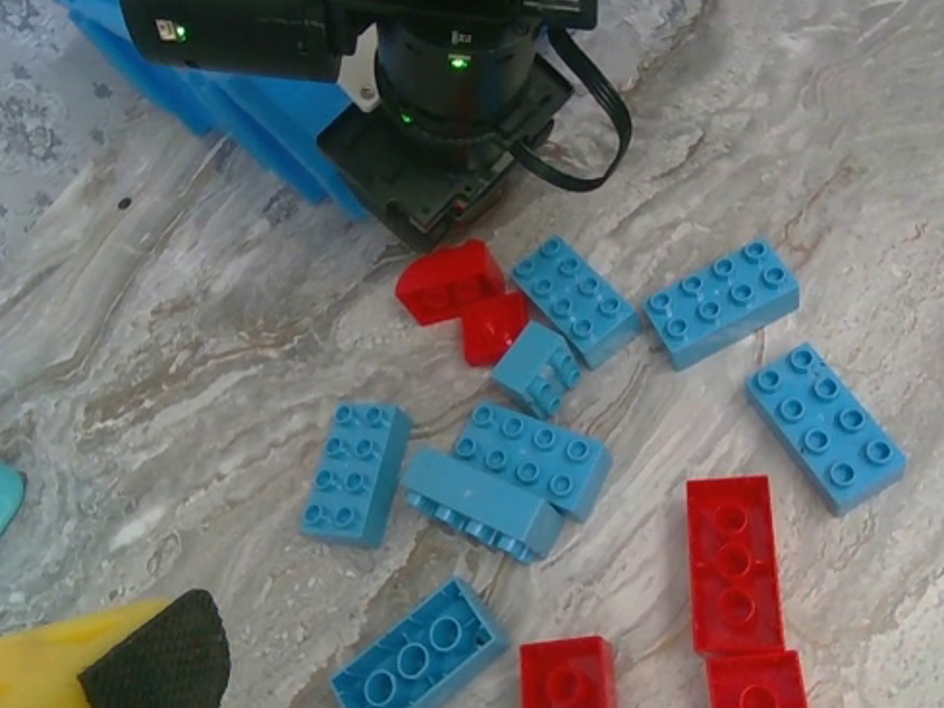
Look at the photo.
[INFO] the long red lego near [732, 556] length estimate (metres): 0.063
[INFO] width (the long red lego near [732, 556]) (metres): 0.032
